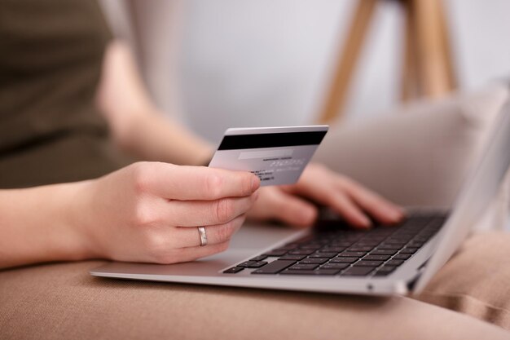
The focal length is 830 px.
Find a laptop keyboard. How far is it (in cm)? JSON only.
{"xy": [345, 249], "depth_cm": 70.6}
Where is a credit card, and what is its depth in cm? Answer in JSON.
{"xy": [269, 152], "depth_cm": 68.3}
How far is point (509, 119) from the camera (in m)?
0.662
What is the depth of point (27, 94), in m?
0.978
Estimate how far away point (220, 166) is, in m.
0.673
